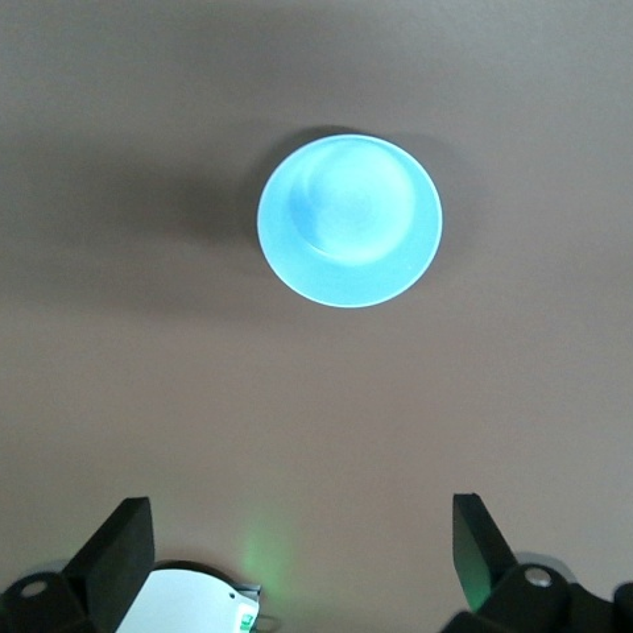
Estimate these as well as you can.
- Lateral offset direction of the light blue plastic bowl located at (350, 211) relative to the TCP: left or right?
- right
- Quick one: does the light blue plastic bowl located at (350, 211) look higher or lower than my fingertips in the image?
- higher
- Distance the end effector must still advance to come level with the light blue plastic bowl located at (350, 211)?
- about 0.222 meters
